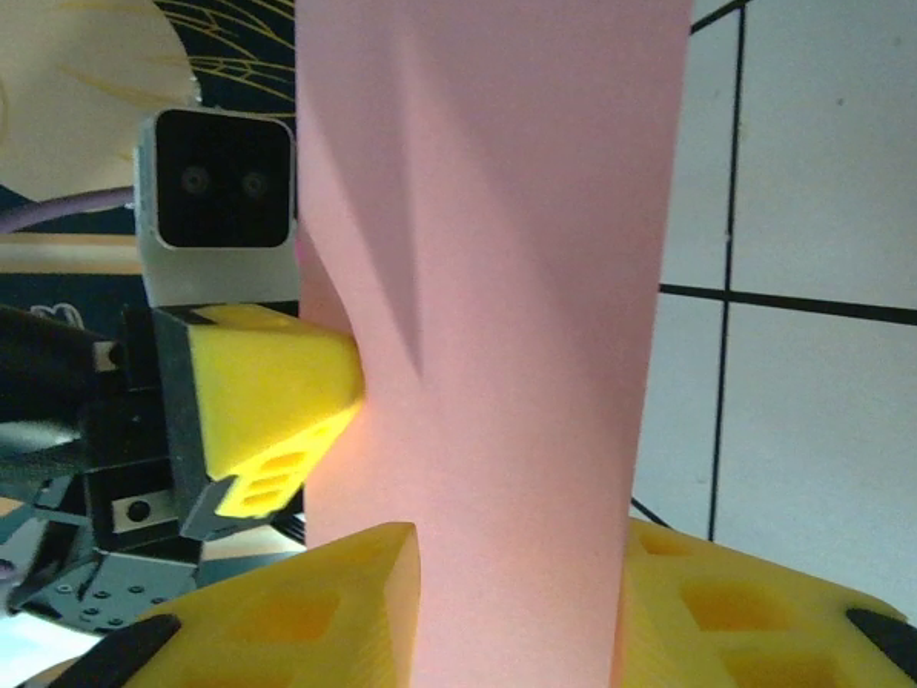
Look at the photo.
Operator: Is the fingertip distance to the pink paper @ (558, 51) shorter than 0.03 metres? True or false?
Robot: False
